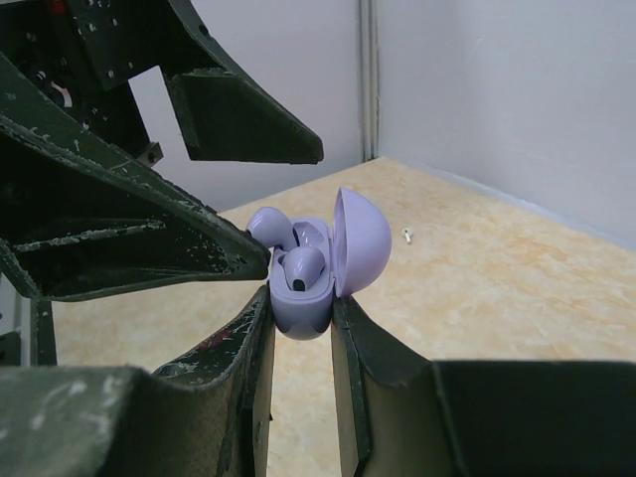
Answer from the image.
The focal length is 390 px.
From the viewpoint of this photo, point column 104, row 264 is 5 in away.
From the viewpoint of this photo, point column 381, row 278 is 21 in away.
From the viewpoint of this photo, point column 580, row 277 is 20 in away.
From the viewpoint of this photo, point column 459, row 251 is 23 in away.
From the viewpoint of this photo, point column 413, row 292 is 20 in away.
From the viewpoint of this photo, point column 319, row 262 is 5 in away.
